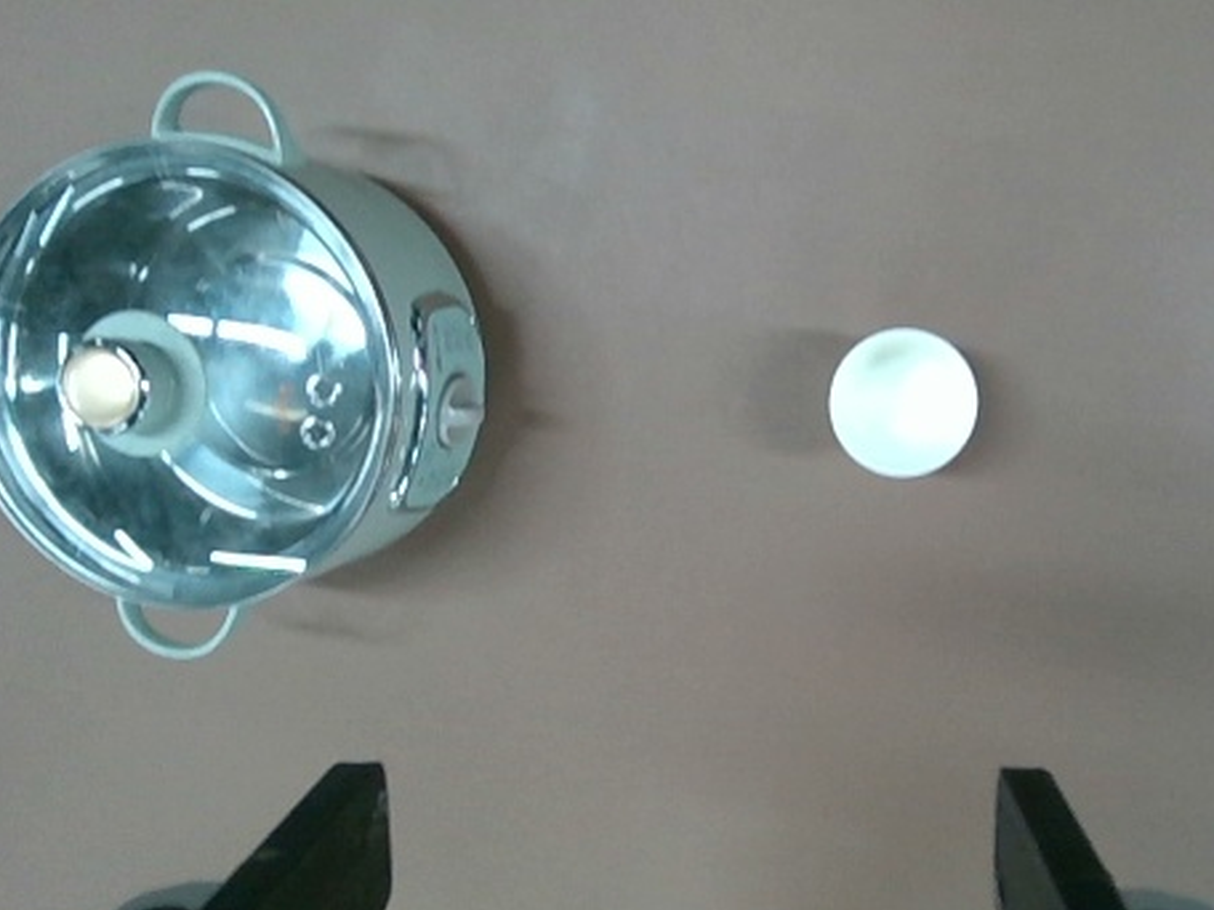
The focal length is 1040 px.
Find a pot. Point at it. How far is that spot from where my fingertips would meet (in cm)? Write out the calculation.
Where the fingertips would meet: pixel (691, 824), depth ~ 16.4 cm
Pot: pixel (318, 421), depth ~ 57.8 cm
Forward = object depth - fingertip depth = 57.8 - 16.4 = 41.4 cm
Right of the fingertips ~ -23.6 cm
Down from the fingertips ~ -7.0 cm
Distance = sqrt(forward**2 + right**2 + down**2) = sqrt(41.4**2 + (-23.6)**2 + (-7.0)**2) = 48.2 cm
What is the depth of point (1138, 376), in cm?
61.0
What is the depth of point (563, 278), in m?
0.64
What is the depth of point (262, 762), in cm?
69.7
